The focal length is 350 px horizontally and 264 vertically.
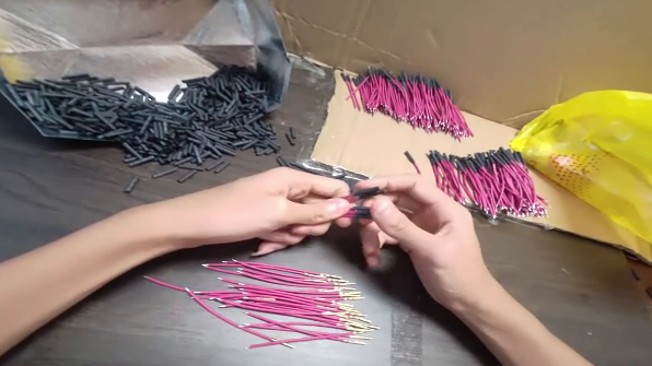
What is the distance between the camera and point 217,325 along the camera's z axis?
213 millimetres

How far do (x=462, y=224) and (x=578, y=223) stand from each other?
0.776 ft

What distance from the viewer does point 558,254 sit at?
0.335m

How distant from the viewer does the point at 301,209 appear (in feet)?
0.738

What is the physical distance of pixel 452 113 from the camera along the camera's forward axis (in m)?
0.434

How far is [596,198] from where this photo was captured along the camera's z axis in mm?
371

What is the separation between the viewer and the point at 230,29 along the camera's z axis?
1.161 feet

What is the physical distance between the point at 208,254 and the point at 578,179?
400 millimetres

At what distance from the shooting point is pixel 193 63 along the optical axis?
0.364 metres

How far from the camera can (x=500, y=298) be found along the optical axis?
0.704 feet

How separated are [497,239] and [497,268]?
4.1cm

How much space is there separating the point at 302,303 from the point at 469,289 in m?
0.116

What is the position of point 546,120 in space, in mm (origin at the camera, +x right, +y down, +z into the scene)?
(282, -105, 442)

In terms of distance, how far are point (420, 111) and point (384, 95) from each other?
2.00 inches

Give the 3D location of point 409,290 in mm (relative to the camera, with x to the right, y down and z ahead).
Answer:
(68, 117, 265)

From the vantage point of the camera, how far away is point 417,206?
0.846 ft

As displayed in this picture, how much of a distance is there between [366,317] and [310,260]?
7.0cm

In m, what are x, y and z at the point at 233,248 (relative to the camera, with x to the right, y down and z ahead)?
(-0.069, 0.066, 0.256)
